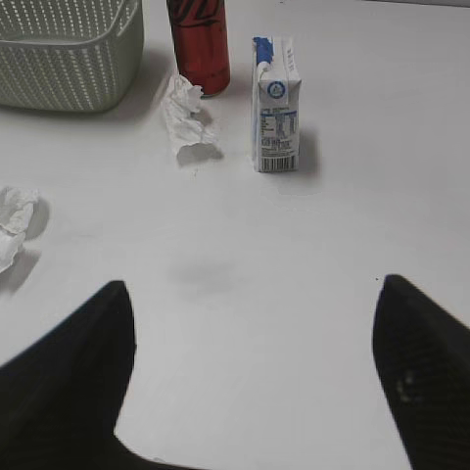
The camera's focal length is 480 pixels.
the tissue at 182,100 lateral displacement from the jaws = 2.6 inches to the left.
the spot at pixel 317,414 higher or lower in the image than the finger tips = Lower.
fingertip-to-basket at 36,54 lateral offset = 7.5 inches to the left.
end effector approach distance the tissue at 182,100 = 15.2 inches.
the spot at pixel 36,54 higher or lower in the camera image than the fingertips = Higher.
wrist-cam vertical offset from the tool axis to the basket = 1.0 inches up.
